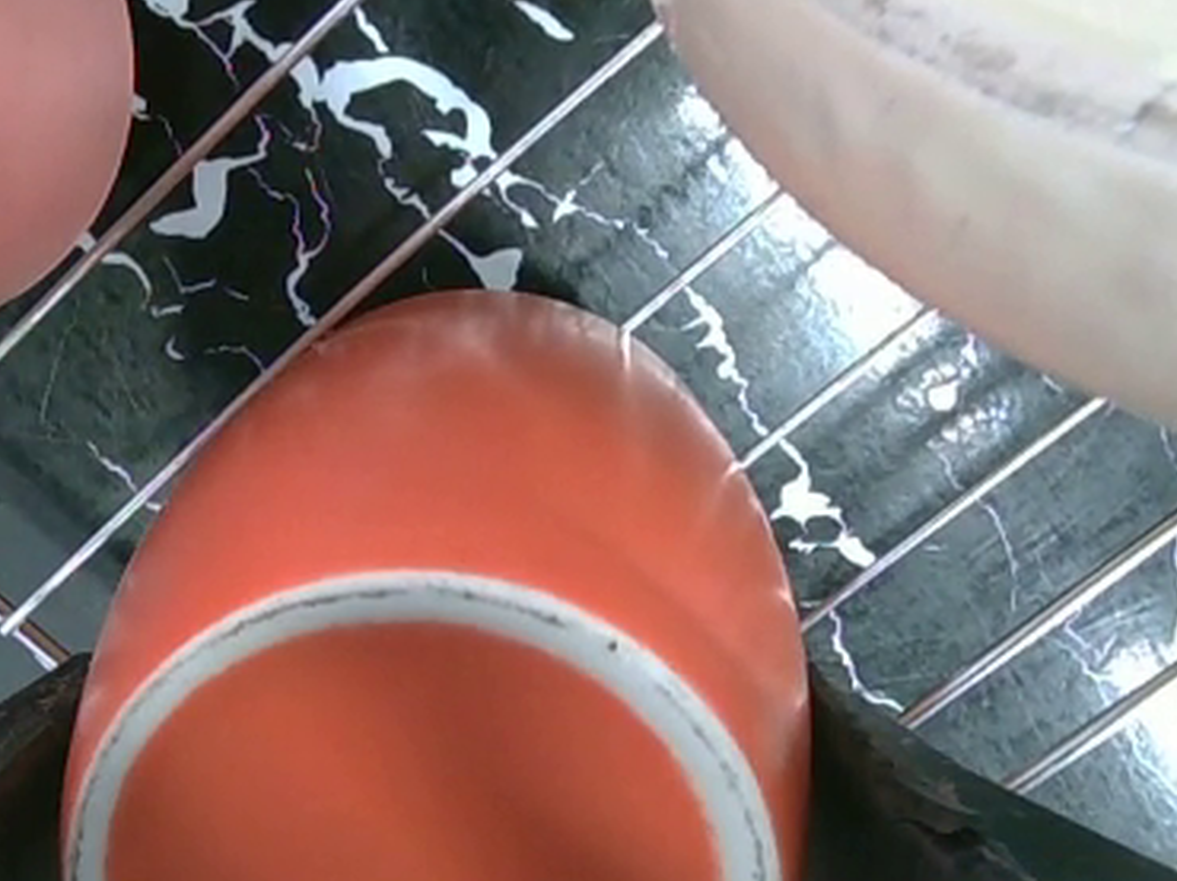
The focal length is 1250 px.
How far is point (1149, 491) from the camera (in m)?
0.231
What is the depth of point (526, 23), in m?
0.194
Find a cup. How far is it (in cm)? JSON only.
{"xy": [437, 774], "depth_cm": 9.4}
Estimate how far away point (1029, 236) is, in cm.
7.2
